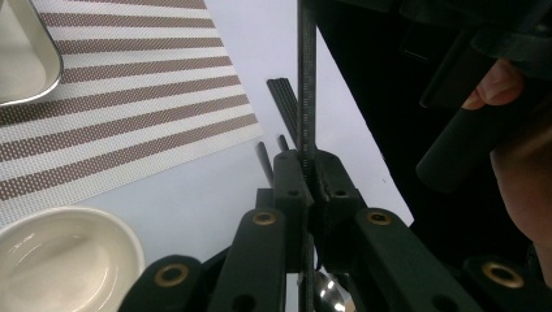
depth of the stick at (x=307, y=98): 97 millimeters
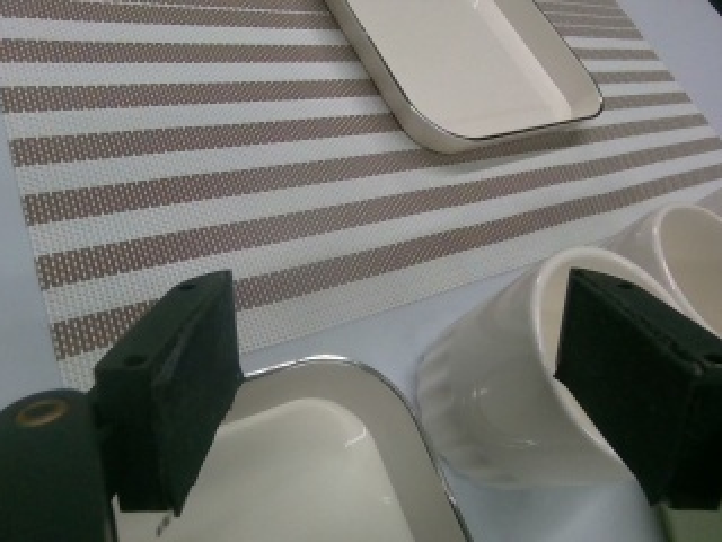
depth of the white metal-rimmed tray at (x=326, y=450): 154 millimeters
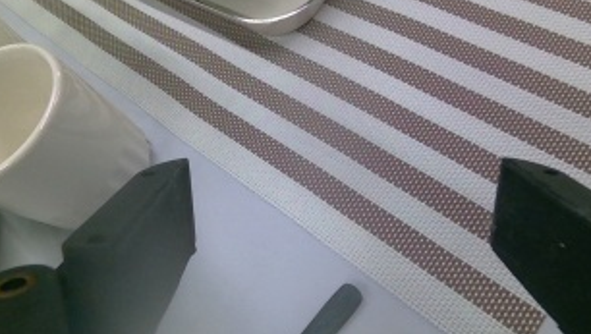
depth of the point at (x=414, y=103): 190 millimeters
